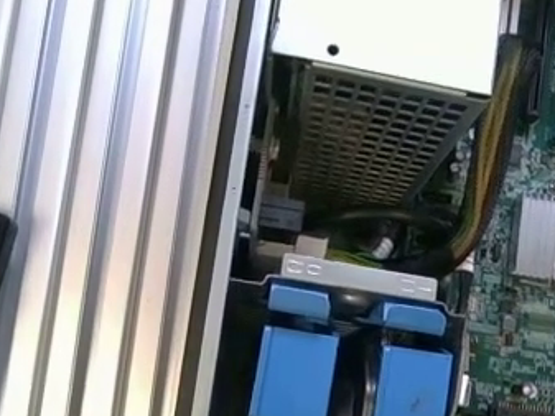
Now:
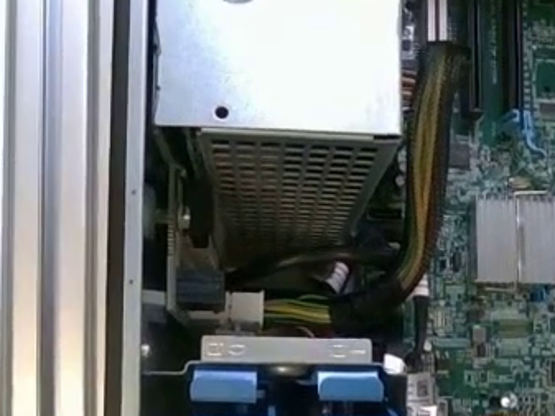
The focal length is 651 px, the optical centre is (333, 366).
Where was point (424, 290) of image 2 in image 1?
[470, 266]
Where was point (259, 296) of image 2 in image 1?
[323, 242]
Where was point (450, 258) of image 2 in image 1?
[490, 249]
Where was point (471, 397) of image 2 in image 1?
[494, 382]
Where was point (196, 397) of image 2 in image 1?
[273, 306]
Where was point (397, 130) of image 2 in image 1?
[489, 91]
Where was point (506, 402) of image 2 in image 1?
[527, 391]
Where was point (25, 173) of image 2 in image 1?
[97, 112]
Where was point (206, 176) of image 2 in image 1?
[298, 117]
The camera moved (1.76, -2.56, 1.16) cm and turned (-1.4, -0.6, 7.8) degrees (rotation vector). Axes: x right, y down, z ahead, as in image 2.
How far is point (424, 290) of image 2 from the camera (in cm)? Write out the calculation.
Same point in image 1: (470, 266)
Lens distortion: small
Corrected for the turn = (470, 266) rotated by (1.4, 0.6, -7.8) degrees = (462, 231)
Disparity in y = 231 - 290 = -59 px
Pixels from centre = 231 - 366 = -135 px
Depth = (focal length * move down - pixels from centre * move ahead) / disparity = (651 * (-2.56) - (-135) * 1.16) / (-59) = (-1666.56 - (-156.6)) / (-59) = -1509.96 / (-59) = 25.6 cm
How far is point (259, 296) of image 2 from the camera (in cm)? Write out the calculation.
Same point in image 1: (323, 242)
Lens distortion: small
Corrected for the turn = (323, 242) rotated by (1.4, 0.6, -7.8) degrees = (312, 228)
Disparity in y = 228 - 296 = -68 px
Pixels from centre = 228 - 366 = -138 px
Depth = (focal length * move down - pixels from centre * move ahead) / disparity = (651 * (-2.56) - (-138) * 1.16) / (-68) = (-1666.56 - (-160.08)) / (-68) = -1506.48 / (-68) = 22.2 cm
